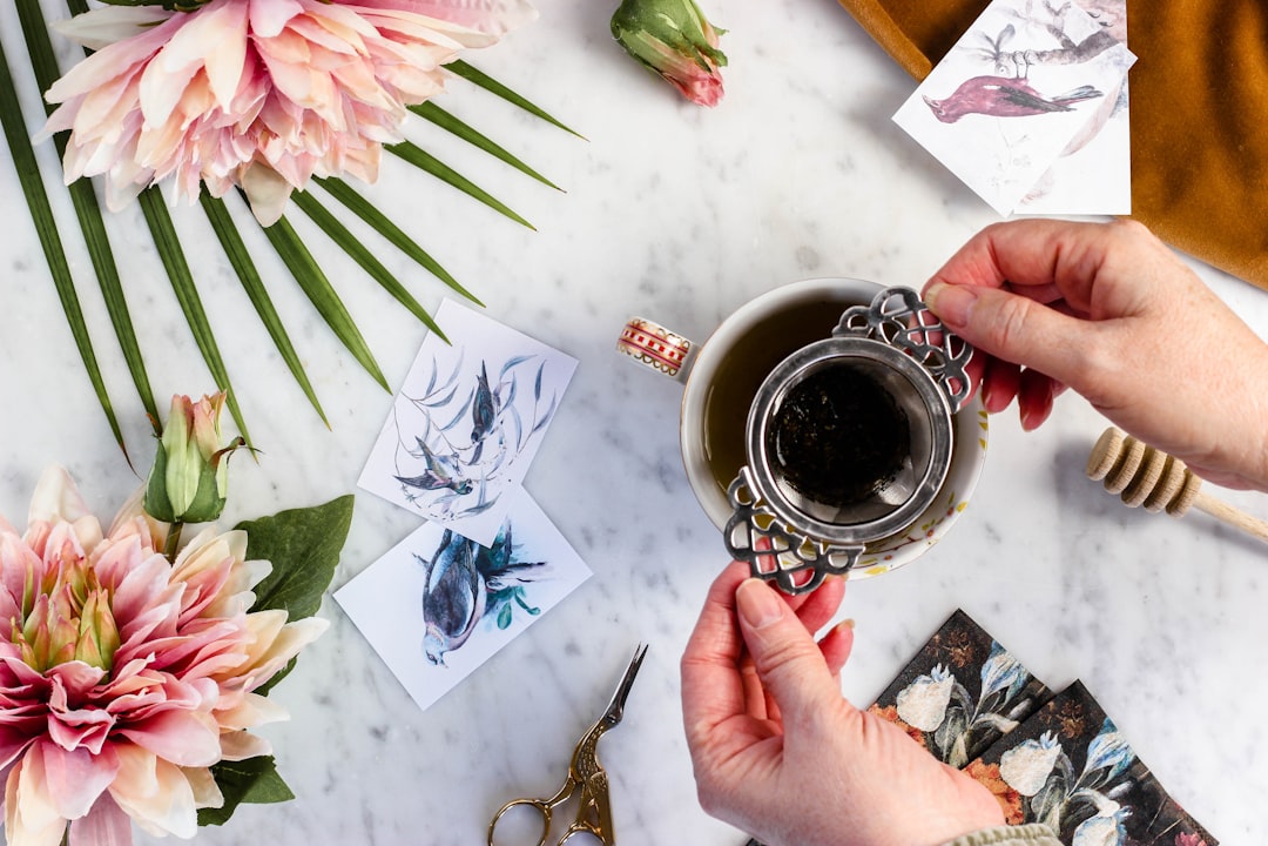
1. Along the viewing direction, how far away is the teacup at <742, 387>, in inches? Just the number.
18.4
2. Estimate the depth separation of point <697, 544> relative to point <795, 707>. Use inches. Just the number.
3.5
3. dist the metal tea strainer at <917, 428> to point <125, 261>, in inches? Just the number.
11.4
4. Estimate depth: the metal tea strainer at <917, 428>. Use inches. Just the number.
17.9
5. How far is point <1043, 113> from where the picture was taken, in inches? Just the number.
20.0
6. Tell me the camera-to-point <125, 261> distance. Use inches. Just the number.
20.1
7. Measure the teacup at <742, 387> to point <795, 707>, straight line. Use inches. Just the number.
4.2
